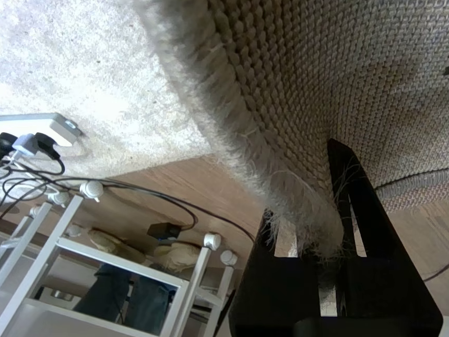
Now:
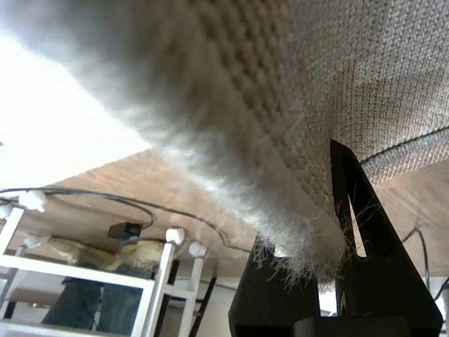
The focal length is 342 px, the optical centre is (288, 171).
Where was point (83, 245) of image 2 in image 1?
[119, 241]
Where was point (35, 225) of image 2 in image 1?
[80, 215]
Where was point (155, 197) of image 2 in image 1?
[203, 201]
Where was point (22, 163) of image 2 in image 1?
[94, 154]
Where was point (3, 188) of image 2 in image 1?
[69, 176]
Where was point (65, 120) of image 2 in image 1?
[148, 118]
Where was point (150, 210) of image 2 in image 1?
[194, 213]
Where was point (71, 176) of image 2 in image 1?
[133, 171]
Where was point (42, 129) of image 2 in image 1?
[124, 125]
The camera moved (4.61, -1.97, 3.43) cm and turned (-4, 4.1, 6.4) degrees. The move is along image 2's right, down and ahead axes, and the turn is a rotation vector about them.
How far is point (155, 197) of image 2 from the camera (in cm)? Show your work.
In image 1: (203, 201)
Lens distortion: small
With the camera's turn undone = (203, 201) rotated by (4, -4.1, -6.4) degrees = (180, 188)
Disparity in x = 180 − 155 = 25 px
Pixels from centre = 180 − 288 = -108 px
Depth = (focal length × move right − pixels from centre × move ahead) / disparity = (342 × 4.61 − (-108) × 3.43) / 25 = (1576.62 − (-370.44)) / 25 = 1947.06 / 25 = 77.9 cm
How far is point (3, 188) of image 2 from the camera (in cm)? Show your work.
In image 1: (69, 176)
Lens distortion: small
With the camera's turn undone = (69, 176) rotated by (4, -4.1, -6.4) degrees = (34, 179)
Disparity in x = 34 − 3 = 31 px
Pixels from centre = 34 − 288 = -254 px
Depth = (focal length × move right − pixels from centre × move ahead) / disparity = (342 × 4.61 − (-254) × 3.43) / 31 = (1576.62 − (-871.22)) / 31 = 2447.84 / 31 = 79.0 cm
